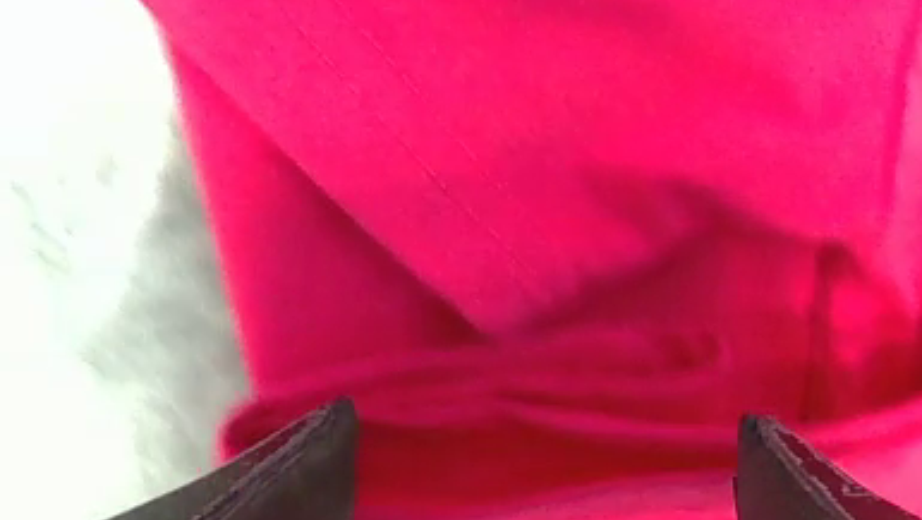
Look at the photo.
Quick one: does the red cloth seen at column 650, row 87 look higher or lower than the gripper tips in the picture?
higher
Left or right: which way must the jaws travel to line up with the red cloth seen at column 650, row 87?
right
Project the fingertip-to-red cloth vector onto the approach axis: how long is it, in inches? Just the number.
1.7
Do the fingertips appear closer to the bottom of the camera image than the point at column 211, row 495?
no
